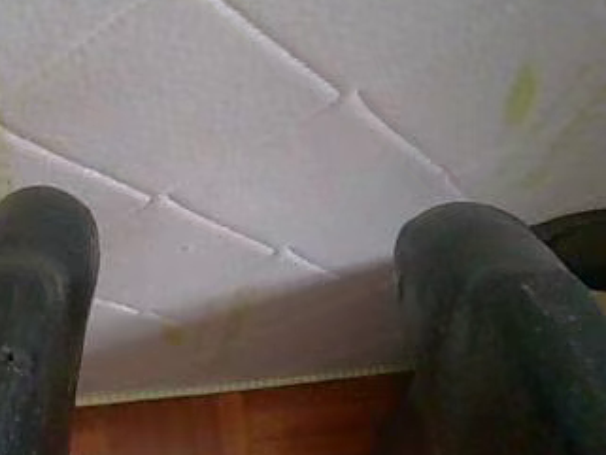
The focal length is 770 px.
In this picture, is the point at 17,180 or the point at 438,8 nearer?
the point at 438,8

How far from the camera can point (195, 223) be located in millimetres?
417

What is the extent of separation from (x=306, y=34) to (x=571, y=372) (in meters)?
0.242

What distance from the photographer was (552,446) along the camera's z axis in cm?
6.7

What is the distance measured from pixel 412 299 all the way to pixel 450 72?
252 millimetres

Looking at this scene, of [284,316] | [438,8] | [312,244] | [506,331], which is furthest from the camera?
[284,316]

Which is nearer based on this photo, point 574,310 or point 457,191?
point 574,310

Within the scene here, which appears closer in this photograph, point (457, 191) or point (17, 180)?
point (17, 180)

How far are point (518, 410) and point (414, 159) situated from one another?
331 mm

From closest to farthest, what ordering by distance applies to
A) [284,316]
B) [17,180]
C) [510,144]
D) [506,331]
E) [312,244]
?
[506,331] → [17,180] → [510,144] → [312,244] → [284,316]

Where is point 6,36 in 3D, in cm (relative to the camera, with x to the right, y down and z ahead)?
(-10.8, -6.9, 26.2)

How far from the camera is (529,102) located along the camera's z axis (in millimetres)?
372

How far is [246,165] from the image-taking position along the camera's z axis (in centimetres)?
37.1

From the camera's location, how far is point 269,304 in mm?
555

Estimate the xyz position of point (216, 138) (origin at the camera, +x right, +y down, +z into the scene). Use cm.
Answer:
(-4.1, -4.0, 34.6)

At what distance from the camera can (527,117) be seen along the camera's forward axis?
38.4 centimetres

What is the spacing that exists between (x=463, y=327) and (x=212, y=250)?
0.375m

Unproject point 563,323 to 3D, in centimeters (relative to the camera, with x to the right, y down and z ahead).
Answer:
(2.3, 0.9, 7.4)

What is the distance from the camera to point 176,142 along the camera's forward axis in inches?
13.49

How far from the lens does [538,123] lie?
390mm

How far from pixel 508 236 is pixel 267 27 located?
212mm

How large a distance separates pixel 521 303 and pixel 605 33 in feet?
0.955

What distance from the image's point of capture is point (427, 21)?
301 millimetres
